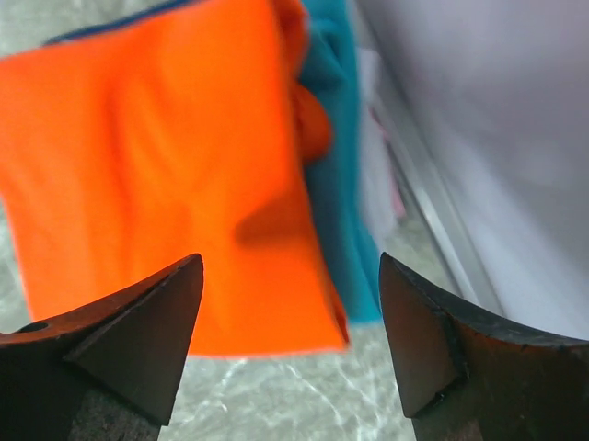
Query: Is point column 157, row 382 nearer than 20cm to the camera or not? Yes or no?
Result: Yes.
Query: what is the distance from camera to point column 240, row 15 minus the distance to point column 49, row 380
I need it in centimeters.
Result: 9.2cm.
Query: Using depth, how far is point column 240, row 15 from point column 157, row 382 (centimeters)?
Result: 14.4cm.
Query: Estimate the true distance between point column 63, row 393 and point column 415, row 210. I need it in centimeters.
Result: 27.4cm.
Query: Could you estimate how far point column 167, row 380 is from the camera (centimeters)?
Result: 11.3cm.
